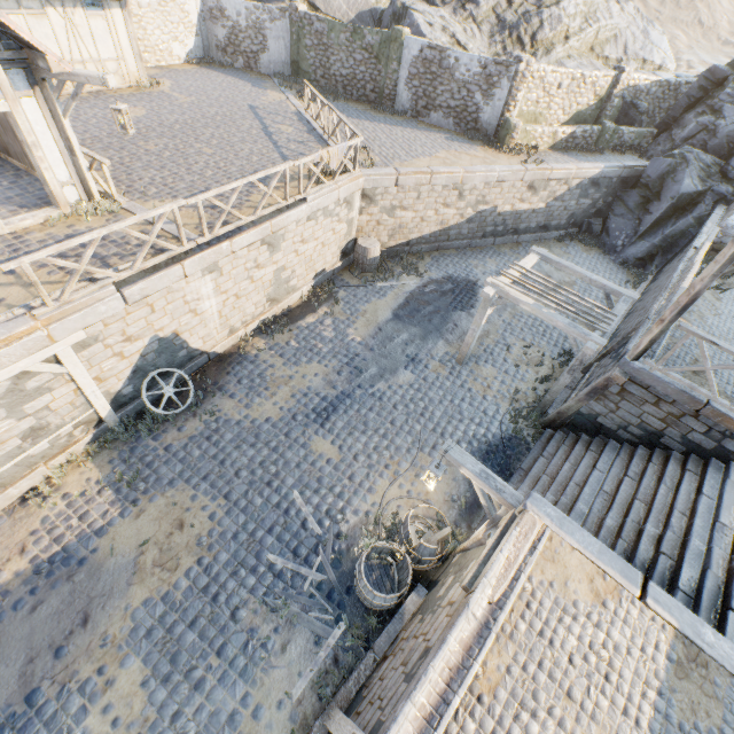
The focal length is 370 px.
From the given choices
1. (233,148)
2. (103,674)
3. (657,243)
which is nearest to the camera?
(103,674)

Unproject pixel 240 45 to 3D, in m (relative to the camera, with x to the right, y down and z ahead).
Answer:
(-7.27, -18.45, 21.05)

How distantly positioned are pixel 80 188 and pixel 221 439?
7.16 m

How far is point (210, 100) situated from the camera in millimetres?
16875

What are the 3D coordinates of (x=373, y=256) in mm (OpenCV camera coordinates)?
(245, -4290, 14227)

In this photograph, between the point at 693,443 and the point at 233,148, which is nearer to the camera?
the point at 693,443

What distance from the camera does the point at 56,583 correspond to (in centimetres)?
680

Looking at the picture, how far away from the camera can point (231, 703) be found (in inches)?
236

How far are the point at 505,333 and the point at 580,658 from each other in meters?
10.4

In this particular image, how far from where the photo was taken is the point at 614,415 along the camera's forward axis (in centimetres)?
885

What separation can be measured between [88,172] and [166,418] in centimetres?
633

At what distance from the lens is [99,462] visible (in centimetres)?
839

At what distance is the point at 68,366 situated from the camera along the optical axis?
285 inches

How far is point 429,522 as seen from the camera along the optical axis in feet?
26.9

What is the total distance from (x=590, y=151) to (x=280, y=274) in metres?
17.5

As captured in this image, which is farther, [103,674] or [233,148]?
[233,148]

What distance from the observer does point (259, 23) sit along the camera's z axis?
20.1m

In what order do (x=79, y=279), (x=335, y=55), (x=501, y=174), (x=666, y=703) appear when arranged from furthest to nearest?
(x=335, y=55) → (x=501, y=174) → (x=79, y=279) → (x=666, y=703)

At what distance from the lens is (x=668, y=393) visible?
770 cm

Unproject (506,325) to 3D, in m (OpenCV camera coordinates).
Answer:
(5.17, -1.55, 13.62)

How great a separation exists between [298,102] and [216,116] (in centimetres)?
474

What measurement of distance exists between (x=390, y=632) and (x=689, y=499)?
6.38 meters

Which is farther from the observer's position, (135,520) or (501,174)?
(501,174)
